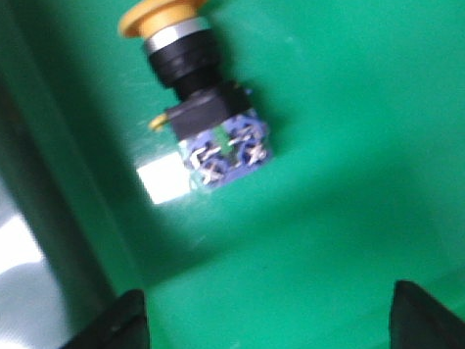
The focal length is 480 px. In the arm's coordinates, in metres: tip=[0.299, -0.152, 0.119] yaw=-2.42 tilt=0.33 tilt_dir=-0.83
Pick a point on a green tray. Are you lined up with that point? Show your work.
Green tray: pixel (418, 92)
Going straight down, the gripper lands at: (278, 254)
Gap right in the picture ≈ 0.066 m
Gap up in the picture ≈ 0.072 m
Picture right, in the arm's axes = (cos(yaw), sin(yaw)) = (cos(-2.42), sin(-2.42)) = (-0.751, -0.661)
Picture up, in the arm's axes = (-sin(yaw), cos(yaw)) = (0.661, -0.751)
Move = gap right × picture right + gap up × picture up = 0.066 × (-0.751, -0.661) + 0.072 × (0.661, -0.751) = (-0.002, -0.098) m
Target = tip + move = (0.299, -0.152) + (-0.002, -0.098) = (0.297, -0.250) m
Length of the move = √((-0.002)² + (-0.098)²) = 0.098 m
Lined up (within 0.02 m)? 0.098 ≥ 0.02, so no
